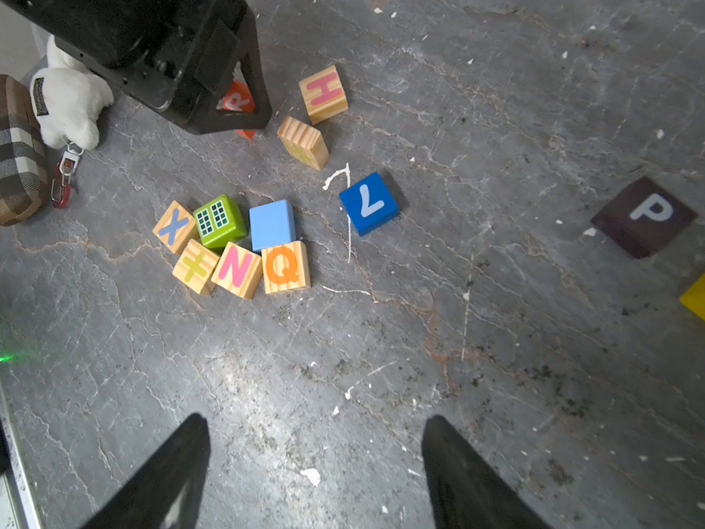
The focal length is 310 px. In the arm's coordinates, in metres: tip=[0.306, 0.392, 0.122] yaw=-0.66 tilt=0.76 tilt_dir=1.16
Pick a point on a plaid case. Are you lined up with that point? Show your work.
Plaid case: at (2, 149)
Spot straight below the gripper: (361, 383)
Offset right in the picture ≈ -0.315 m
Offset up in the picture ≈ 0.178 m
Picture right, in the arm's axes = (cos(yaw), sin(yaw)) = (cos(-0.66), sin(-0.66)) = (0.790, -0.613)
Picture up, in the arm's axes = (-sin(yaw), cos(yaw)) = (0.613, 0.790)
Move = offset right * picture right + offset up * picture up = -0.315 * (0.790, -0.613) + 0.178 * (0.613, 0.790) = (-0.140, 0.334) m
Goal = tip + move = (0.306, 0.392) + (-0.140, 0.334) = (0.166, 0.726) m
Distance to move = sqrt((-0.140)^2 + 0.334^2) = 0.362 m
Lined up (within 0.02 m)? 0.362 >= 0.02, so no
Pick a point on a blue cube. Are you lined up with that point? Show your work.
Blue cube: at (369, 201)
Spot straight below the gripper: (361, 383)
Offset right in the picture ≈ 0.011 m
Offset up in the picture ≈ 0.107 m
Picture right, in the arm's axes = (cos(yaw), sin(yaw)) = (cos(-0.66), sin(-0.66)) = (0.790, -0.613)
Picture up, in the arm's axes = (-sin(yaw), cos(yaw)) = (0.613, 0.790)
Move = offset right * picture right + offset up * picture up = 0.011 * (0.790, -0.613) + 0.107 * (0.613, 0.790) = (0.074, 0.078) m
Goal = tip + move = (0.306, 0.392) + (0.074, 0.078) = (0.380, 0.470) m
Distance to move = sqrt(0.074^2 + 0.078^2) = 0.108 m
Lined up (within 0.02 m)? 0.108 >= 0.02, so no
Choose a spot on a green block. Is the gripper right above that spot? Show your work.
Green block: at (220, 221)
Spot straight below the gripper: (361, 383)
Offset right in the picture ≈ -0.096 m
Offset up in the picture ≈ 0.101 m
Picture right, in the arm's axes = (cos(yaw), sin(yaw)) = (cos(-0.66), sin(-0.66)) = (0.790, -0.613)
Picture up, in the arm's axes = (-sin(yaw), cos(yaw)) = (0.613, 0.790)
Move = offset right * picture right + offset up * picture up = -0.096 * (0.790, -0.613) + 0.101 * (0.613, 0.790) = (-0.014, 0.139) m
Goal = tip + move = (0.306, 0.392) + (-0.014, 0.139) = (0.292, 0.531) m
Distance to move = sqrt((-0.014)^2 + 0.139^2) = 0.140 m
Lined up (within 0.02 m)? 0.140 >= 0.02, so no
